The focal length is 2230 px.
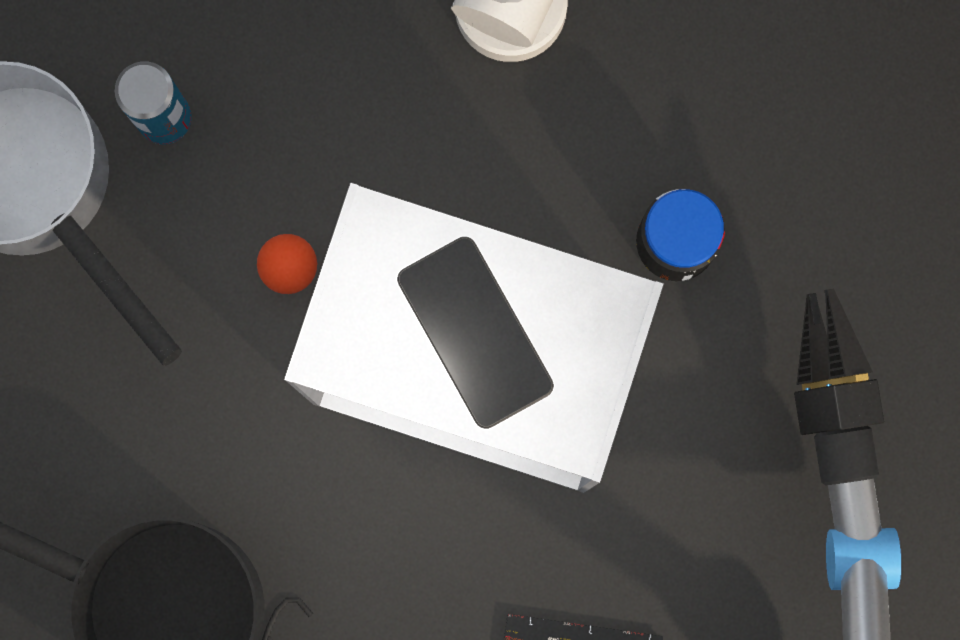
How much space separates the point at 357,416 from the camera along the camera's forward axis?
6.922ft

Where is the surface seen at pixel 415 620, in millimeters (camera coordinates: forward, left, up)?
(2096, 61, -282)

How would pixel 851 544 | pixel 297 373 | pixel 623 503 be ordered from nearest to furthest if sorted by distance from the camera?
pixel 297 373
pixel 851 544
pixel 623 503

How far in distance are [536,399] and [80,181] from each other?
0.576m

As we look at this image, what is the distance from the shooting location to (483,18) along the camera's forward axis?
80.52 inches

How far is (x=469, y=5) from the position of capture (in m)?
2.030

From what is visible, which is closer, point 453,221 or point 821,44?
point 453,221

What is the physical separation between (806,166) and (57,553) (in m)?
0.791

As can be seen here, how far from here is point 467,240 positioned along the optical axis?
1.818m

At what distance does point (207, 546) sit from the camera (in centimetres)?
210.0

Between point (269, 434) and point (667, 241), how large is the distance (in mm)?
419

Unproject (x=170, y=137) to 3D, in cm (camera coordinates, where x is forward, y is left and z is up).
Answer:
(211.5, 29.3, 17.3)

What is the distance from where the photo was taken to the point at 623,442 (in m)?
2.113

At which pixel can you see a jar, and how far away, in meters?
[680,235], 2.036 meters

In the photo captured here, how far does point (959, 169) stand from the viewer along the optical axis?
2139mm

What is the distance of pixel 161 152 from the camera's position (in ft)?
7.033

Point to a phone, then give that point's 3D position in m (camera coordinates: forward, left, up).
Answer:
(475, 332), at (1.810, 0.004, -0.010)

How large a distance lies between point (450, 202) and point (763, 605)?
483mm

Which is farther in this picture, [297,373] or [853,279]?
[853,279]
